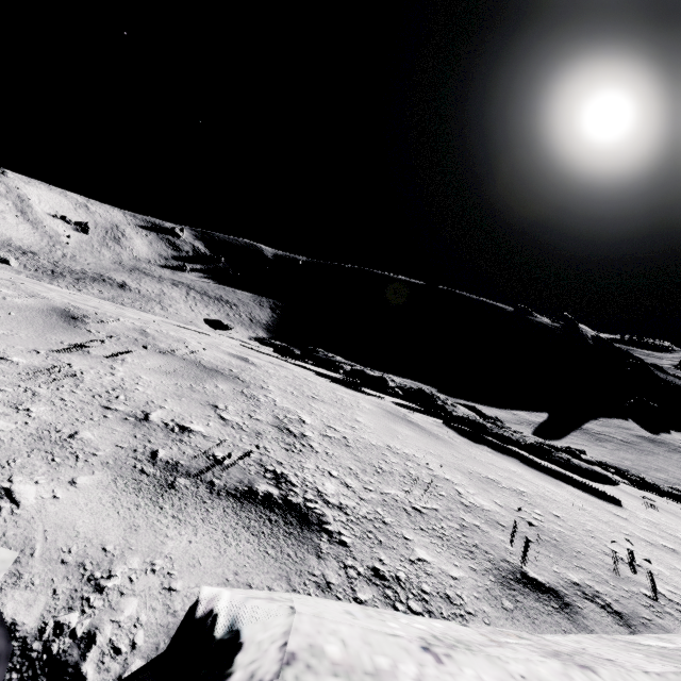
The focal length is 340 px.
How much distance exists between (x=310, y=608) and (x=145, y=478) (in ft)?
3.11

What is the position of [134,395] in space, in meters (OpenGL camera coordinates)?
(-1.43, -0.38, -2.36)

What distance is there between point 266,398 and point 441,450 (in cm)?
187

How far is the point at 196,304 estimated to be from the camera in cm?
7062

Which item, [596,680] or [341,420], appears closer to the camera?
[596,680]

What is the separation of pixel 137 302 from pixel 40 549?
64.1m

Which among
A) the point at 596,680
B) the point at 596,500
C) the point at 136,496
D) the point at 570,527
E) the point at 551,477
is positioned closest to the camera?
the point at 596,680

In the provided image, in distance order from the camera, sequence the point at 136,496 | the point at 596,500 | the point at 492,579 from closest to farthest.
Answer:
1. the point at 136,496
2. the point at 492,579
3. the point at 596,500

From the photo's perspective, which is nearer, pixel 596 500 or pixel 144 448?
pixel 144 448

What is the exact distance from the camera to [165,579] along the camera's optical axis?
113 centimetres

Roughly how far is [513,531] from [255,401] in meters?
2.20

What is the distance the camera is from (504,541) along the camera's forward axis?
82.4 inches

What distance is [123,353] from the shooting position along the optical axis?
315cm

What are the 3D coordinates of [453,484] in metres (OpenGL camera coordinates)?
(0.90, -1.15, -2.71)

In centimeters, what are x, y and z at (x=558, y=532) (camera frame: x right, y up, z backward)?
(159, -140, -248)

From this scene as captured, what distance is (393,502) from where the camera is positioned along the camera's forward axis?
2.10 meters

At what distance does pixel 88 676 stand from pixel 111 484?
721mm

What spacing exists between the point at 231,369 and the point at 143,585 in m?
2.86

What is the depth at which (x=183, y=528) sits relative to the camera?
1338 millimetres

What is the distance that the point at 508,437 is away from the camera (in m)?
5.03

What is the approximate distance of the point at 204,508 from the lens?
149cm

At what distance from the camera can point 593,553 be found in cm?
233

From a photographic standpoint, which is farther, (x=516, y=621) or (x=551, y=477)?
(x=551, y=477)
